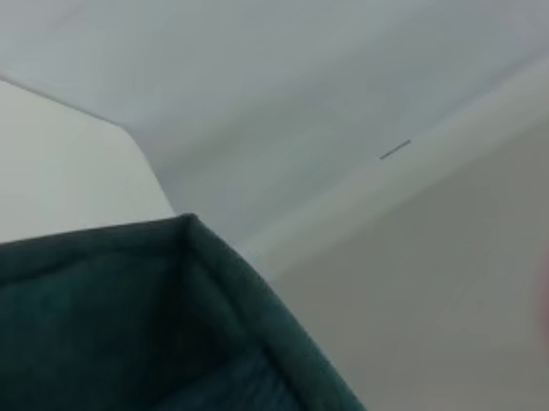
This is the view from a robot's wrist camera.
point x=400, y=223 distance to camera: 1.597 metres.
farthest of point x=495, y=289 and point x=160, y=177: Point x=495, y=289.
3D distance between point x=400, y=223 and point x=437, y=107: 0.360 metres.
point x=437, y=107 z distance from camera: 1.261 metres.
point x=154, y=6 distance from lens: 0.726 metres.
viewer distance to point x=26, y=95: 0.748 metres.
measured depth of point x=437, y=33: 1.034 metres.
